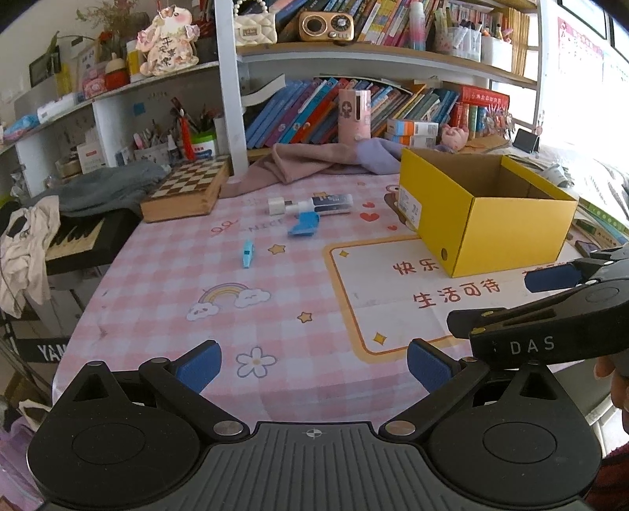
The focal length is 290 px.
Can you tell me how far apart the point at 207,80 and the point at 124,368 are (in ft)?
2.986

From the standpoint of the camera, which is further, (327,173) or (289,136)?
(289,136)

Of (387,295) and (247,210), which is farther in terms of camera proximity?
(247,210)

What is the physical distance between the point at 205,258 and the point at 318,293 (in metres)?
0.190

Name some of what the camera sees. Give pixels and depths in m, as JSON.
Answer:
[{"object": "small white cube", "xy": [276, 206], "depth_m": 0.510}, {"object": "wooden chess box", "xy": [184, 193], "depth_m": 0.515}, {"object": "light blue correction tape", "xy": [247, 253], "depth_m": 0.404}, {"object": "keyboard", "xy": [79, 239], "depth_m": 0.477}, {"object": "open yellow cardboard box", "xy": [507, 232], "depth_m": 0.331}]

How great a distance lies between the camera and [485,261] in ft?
1.180

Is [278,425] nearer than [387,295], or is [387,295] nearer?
[278,425]

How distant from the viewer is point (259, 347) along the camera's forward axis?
0.293 m

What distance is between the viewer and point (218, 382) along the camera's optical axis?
0.259 metres

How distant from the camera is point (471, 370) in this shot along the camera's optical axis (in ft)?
0.272

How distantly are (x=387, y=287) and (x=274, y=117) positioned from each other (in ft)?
1.978

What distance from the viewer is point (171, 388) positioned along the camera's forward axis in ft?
0.243

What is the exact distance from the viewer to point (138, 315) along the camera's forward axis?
32.8cm

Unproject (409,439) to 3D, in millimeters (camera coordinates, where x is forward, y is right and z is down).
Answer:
(55, 21, 37)

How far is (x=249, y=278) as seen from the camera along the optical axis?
1.256ft

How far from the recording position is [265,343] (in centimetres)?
29.8

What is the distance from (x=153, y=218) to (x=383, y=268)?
0.453 meters

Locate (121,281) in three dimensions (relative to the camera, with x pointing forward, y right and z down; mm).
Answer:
(385, -302, 15)
